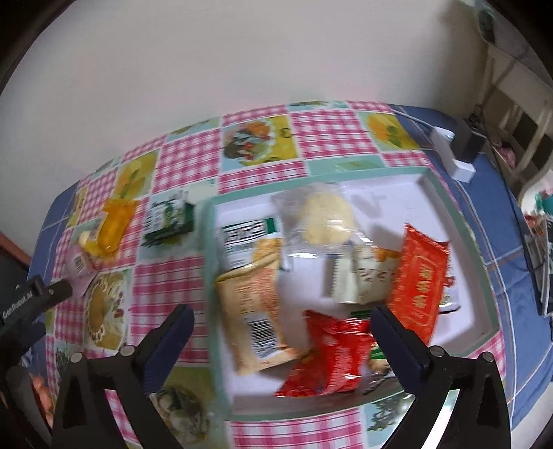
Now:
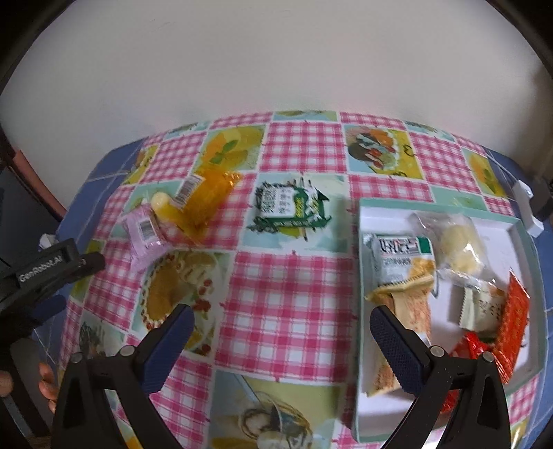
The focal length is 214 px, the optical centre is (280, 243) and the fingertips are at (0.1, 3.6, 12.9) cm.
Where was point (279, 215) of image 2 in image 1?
[154, 230]
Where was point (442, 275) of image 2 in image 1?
[306, 249]
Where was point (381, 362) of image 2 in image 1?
[230, 342]
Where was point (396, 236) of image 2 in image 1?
[245, 223]
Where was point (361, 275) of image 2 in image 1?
[207, 268]
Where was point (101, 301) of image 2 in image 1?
[64, 327]
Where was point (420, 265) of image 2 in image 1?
[265, 246]
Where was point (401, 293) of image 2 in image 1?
[240, 278]
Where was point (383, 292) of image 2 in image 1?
[222, 280]
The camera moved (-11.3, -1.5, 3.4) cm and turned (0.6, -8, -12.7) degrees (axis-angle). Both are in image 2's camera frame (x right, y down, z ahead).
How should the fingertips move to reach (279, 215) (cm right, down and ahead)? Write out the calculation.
In image 1: (154, 230)
Lens distortion: too large to triangulate
Depth by eye ≈ 21.1 cm
Right of the camera = (x − centre x) × depth / focal length = (279 − 280) × 21.1 / 214 = -0.1 cm
Down from the camera = (y − centre y) × depth / focal length = (215 − 243) × 21.1 / 214 = -2.8 cm
From the fingertips = (right, down, depth) − fingertips = (-0.1, -2.8, 21.1) − (0.1, 3.6, 12.9) = (-0.2, -6.4, 8.2) cm
Between the fingers? no
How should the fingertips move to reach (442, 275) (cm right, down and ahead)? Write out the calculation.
In image 1: (306, 249)
Lens distortion: too large to triangulate
Depth by eye ≈ 16.7 cm
Right of the camera ≈ 16.4 cm
Down from the camera ≈ 3.2 cm
From the fingertips = (right, down, depth) − fingertips = (16.4, 3.2, 16.7) − (0.1, 3.6, 12.9) = (16.3, -0.4, 3.8) cm
Between the fingers? no
